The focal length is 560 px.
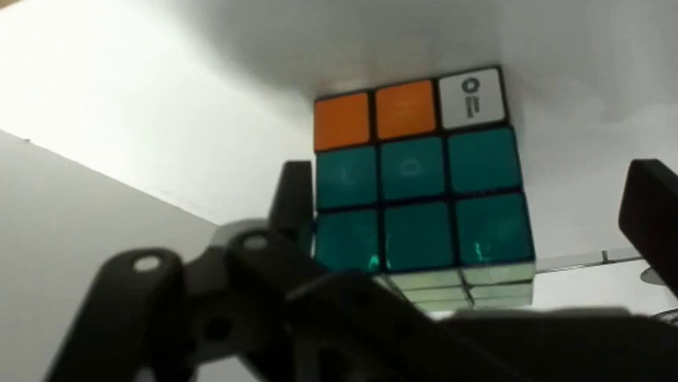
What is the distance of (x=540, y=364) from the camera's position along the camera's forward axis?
3.25 inches

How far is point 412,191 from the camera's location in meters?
0.154

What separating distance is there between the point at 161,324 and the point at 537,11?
109 mm

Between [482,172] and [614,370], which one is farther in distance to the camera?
[482,172]

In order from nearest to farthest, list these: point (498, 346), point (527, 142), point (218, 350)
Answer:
1. point (498, 346)
2. point (218, 350)
3. point (527, 142)

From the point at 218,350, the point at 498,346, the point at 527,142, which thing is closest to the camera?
the point at 498,346

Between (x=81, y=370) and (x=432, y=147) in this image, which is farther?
(x=432, y=147)

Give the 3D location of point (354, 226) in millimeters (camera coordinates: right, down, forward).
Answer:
(4, 10, 156)

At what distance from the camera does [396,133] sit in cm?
16.2

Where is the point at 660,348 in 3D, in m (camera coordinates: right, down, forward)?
(0.048, 0.024, 0.083)

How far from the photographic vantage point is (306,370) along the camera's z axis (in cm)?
9.9

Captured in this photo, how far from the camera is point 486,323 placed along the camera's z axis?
92 millimetres

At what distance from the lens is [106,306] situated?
0.096 metres

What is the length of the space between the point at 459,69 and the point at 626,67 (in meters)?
0.047

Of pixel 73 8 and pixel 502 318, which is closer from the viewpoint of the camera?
pixel 502 318

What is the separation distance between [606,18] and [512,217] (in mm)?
55

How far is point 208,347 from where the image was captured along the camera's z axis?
117 mm

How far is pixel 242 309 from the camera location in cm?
11.6

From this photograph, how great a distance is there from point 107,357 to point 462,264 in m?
0.086

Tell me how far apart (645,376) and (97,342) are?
3.16 inches

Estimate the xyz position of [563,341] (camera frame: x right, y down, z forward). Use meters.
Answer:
(0.035, 0.024, 0.088)

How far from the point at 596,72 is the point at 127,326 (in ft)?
0.446

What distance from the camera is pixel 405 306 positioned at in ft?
0.288
